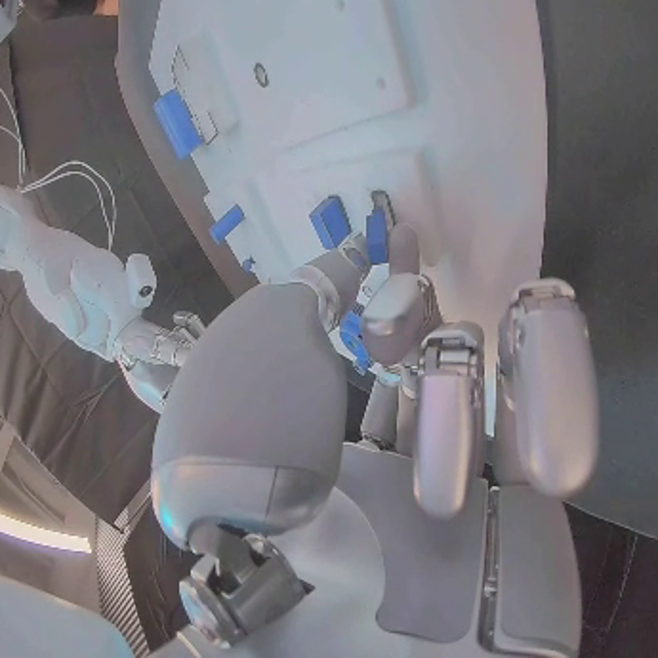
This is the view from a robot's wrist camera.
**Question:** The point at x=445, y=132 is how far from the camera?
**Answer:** 86 mm

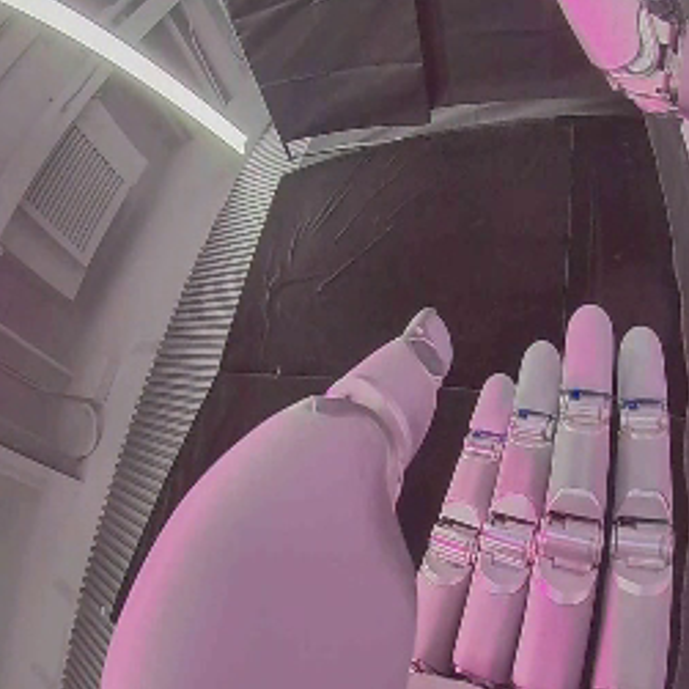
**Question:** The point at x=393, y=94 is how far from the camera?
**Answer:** 1195 mm

